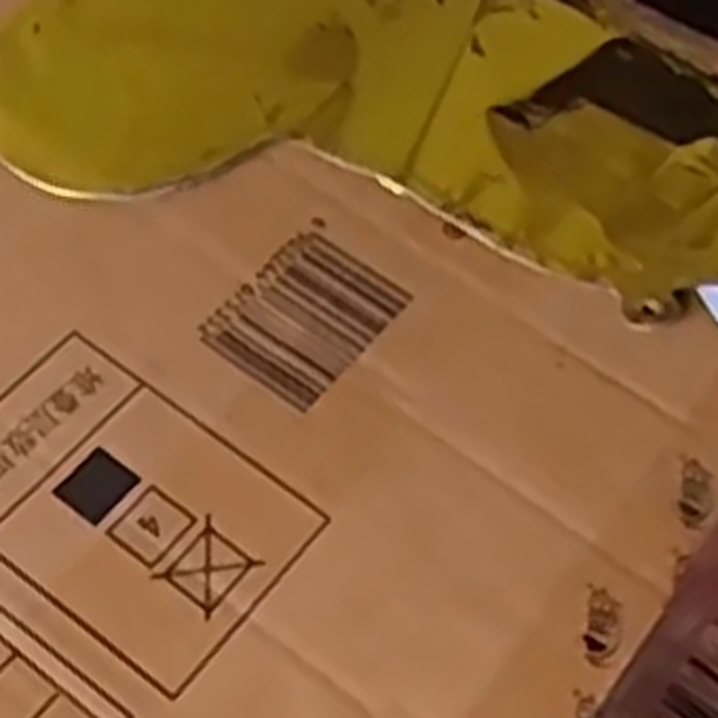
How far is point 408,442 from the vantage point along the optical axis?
389 millimetres

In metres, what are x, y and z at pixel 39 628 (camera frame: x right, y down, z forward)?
(-0.078, 0.066, 0.340)

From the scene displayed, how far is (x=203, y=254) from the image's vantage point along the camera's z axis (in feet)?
1.359

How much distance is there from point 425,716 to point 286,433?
85 millimetres

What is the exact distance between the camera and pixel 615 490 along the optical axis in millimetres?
391

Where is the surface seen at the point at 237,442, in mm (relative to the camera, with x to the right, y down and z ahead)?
(-33, 23, 380)

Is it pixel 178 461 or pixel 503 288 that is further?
pixel 503 288

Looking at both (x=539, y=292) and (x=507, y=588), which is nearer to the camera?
(x=507, y=588)

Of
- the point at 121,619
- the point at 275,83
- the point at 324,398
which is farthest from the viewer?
the point at 275,83

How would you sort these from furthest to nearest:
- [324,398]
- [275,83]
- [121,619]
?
1. [275,83]
2. [324,398]
3. [121,619]

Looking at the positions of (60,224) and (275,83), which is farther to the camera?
(275,83)

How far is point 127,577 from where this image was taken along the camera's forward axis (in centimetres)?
35.1

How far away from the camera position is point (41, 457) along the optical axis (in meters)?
0.366

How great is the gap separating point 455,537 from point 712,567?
50.6 centimetres

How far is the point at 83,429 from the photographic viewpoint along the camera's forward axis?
0.373 m

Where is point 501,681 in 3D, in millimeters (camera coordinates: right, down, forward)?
(35, 79, 353)

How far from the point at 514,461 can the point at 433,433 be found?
0.023 metres

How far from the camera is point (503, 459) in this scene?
39.1 centimetres

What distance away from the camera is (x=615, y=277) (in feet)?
1.416

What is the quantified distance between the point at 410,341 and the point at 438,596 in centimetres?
8.0

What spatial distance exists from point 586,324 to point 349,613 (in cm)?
12.0

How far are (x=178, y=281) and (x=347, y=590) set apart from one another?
4.19 inches

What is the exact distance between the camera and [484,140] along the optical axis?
1.478 feet
